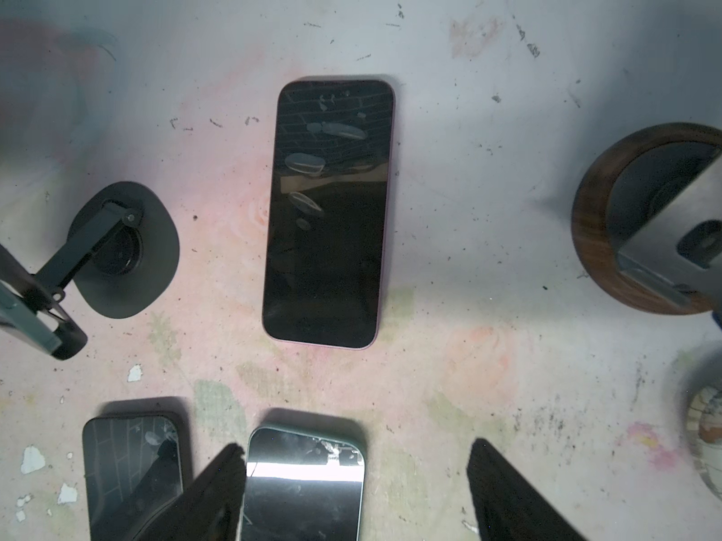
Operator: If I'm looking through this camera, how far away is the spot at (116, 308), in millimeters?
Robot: Approximately 202mm.
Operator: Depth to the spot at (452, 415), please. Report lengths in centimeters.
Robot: Close to 17.5cm.
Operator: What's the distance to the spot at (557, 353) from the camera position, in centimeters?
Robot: Approximately 17.1cm.
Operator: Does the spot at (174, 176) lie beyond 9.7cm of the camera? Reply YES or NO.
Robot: YES
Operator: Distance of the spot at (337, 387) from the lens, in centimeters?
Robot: About 18.3cm from the camera.
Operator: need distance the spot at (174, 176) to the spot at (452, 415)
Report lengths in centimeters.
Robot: It's about 22.6cm.
